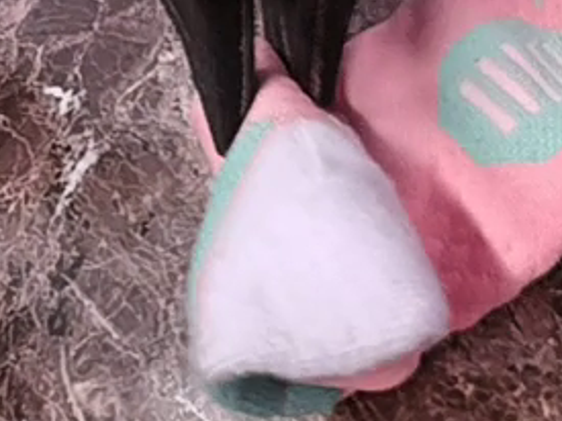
Which is the more distant of the surface at (477, 301) and the surface at (39, 137)?
surface at (39, 137)

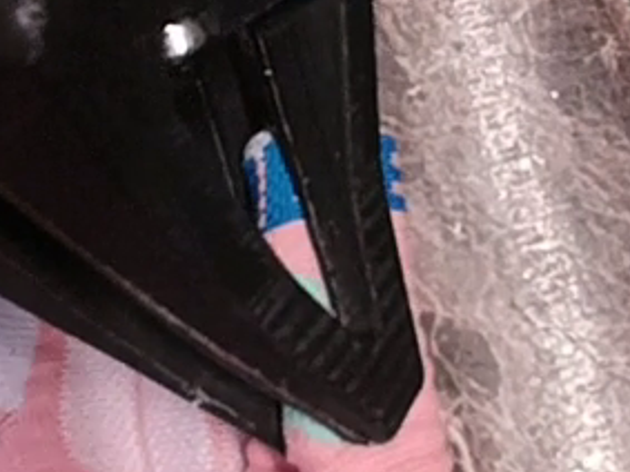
Which is the more distant of the surface at (159, 14) and the surface at (566, 441)?
surface at (566, 441)

